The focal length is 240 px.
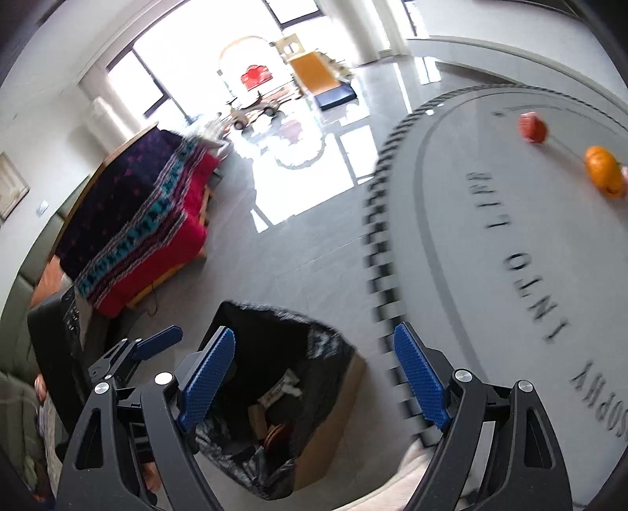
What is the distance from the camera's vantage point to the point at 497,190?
176 mm

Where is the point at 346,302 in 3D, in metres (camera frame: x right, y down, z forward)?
(0.084, 0.101, 0.638)

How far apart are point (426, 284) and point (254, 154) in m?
1.708

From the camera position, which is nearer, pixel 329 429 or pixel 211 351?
pixel 211 351

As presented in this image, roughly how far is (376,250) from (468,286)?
81 mm

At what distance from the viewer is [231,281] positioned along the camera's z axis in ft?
2.861

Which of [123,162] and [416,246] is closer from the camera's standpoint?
[416,246]

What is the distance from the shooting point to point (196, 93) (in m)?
2.231

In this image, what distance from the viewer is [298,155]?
4.116 feet

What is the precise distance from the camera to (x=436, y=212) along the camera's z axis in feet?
0.635

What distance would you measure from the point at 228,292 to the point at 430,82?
2022 mm

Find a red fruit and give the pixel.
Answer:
(533,126)

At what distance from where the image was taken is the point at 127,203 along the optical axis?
2.258 ft

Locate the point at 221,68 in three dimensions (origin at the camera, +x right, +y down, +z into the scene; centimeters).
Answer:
(-102.0, -211.7, 181.3)

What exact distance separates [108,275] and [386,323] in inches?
49.07

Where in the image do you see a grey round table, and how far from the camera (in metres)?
[490,220], 0.165 metres

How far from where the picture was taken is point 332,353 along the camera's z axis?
351 mm

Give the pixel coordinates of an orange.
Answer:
(604, 175)

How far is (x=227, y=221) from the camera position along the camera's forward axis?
1.141m
